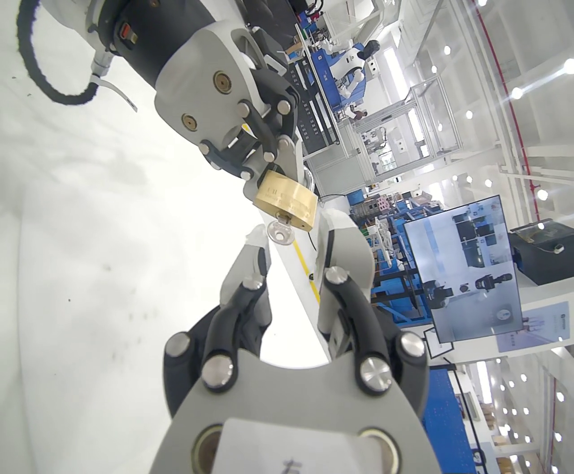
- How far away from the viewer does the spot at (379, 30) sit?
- roughly 555.3 centimeters
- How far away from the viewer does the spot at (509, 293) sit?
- roughly 174.6 centimeters
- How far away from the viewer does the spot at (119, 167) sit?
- roughly 27.2 centimeters
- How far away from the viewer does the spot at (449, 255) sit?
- roughly 187.1 centimeters
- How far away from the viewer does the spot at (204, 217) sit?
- roughly 38.0 centimeters
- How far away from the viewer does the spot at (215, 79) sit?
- roughly 12.7 centimeters
